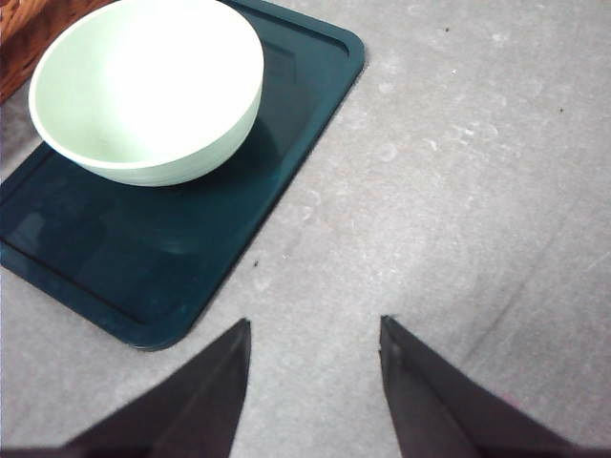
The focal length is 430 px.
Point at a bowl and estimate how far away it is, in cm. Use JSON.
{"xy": [148, 91], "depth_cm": 29.8}
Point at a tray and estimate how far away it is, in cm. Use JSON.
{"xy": [115, 277], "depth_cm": 25.7}
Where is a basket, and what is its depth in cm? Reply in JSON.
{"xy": [29, 29], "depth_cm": 30.2}
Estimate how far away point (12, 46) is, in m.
0.298
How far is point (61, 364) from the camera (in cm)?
23.9
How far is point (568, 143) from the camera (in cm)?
29.3
